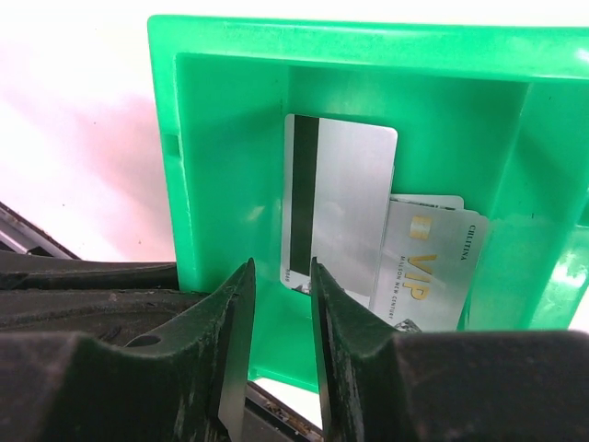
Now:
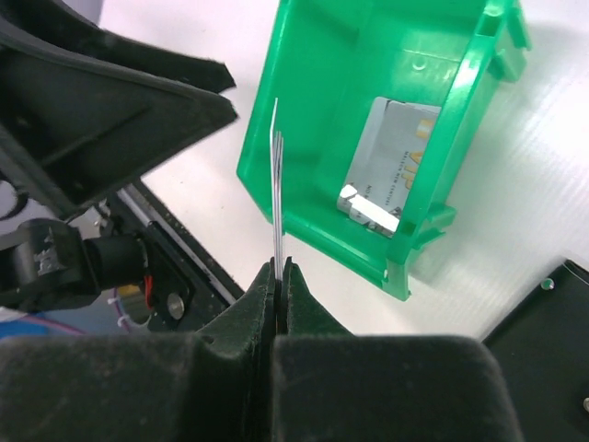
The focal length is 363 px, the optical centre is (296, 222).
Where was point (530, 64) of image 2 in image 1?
out of view
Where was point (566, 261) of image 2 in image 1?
out of view
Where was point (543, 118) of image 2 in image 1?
out of view
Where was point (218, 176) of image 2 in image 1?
[123, 201]
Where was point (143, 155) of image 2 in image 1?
moved
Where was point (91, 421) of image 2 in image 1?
on the gripper
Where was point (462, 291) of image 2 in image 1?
hidden
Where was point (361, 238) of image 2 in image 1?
hidden
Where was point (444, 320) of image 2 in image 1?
hidden
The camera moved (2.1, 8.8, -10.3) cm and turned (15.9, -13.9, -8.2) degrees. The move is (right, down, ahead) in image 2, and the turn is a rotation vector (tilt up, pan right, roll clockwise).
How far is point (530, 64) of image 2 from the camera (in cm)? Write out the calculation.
In image 1: out of view, so can't triangulate
Depth ≈ 19.9 cm
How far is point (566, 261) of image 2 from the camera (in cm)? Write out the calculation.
In image 1: out of view, so can't triangulate
Depth ≈ 19.5 cm
